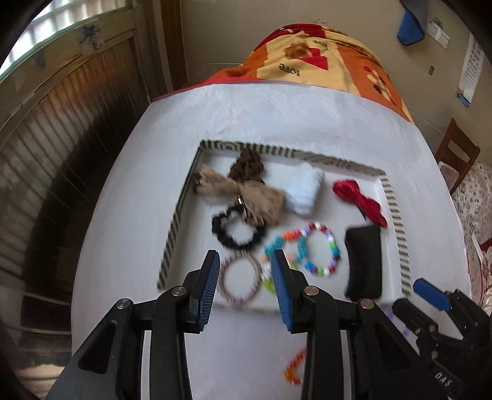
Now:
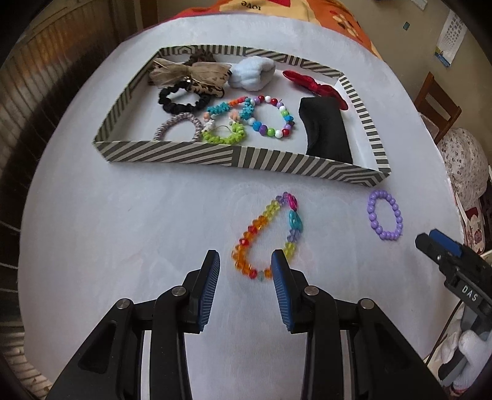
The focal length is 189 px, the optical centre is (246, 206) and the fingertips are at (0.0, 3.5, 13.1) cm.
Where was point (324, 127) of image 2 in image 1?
[366, 267]
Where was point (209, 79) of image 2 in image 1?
[264, 209]
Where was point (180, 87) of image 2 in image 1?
[232, 210]
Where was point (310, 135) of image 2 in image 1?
[352, 270]
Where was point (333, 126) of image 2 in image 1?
[372, 261]
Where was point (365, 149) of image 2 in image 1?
[394, 269]
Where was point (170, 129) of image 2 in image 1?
[229, 269]
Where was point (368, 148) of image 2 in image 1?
[397, 268]
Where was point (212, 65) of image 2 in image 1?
[266, 190]
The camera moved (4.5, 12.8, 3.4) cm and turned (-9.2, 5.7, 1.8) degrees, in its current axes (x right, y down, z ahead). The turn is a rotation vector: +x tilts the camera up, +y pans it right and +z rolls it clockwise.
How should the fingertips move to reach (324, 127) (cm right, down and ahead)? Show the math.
Match in image 1: (366, 267)
Lens distortion: too large to triangulate
Depth by eye ≈ 18.7 cm
Right of the camera ≈ 8.9 cm
Down from the camera ≈ -8.9 cm
From the fingertips = (right, down, depth) − fingertips = (8.9, -8.9, 18.7) − (0.0, 3.5, 13.1) = (8.9, -12.4, 5.6) cm
Would closing now pinch that exact spot? no
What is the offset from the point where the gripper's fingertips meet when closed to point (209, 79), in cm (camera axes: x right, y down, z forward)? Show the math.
Match in image 1: (264, 209)
Lens distortion: too large to triangulate
Depth by eye ≈ 19.6 cm
Right of the camera ≈ -4.6 cm
Down from the camera ≈ -16.0 cm
From the fingertips = (right, down, depth) − fingertips = (-4.6, -16.0, 19.6) − (0.0, 3.5, 13.1) = (-4.6, -19.5, 6.5) cm
Would closing now pinch that exact spot? no
